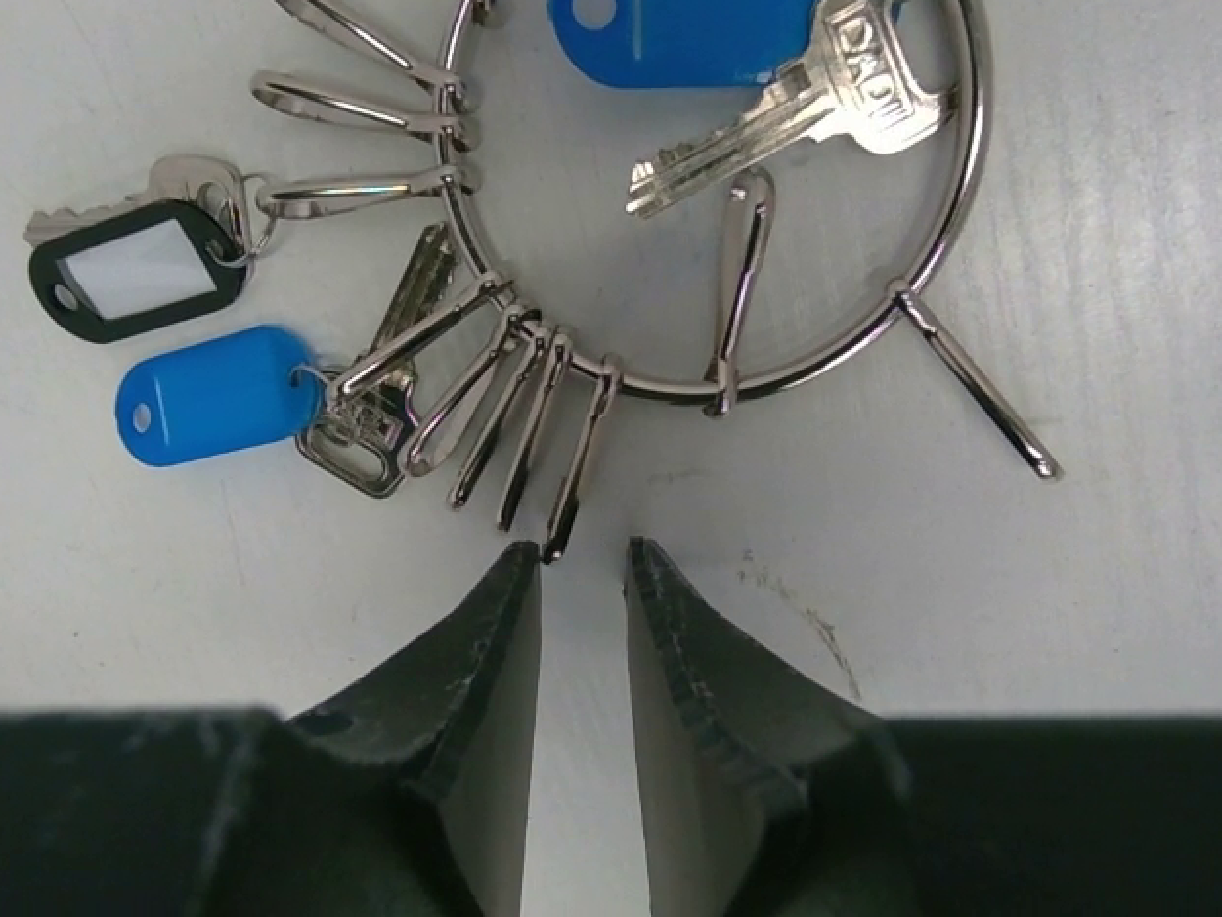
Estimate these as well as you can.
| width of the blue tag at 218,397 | 2.1 centimetres |
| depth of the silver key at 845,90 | 12.3 centimetres |
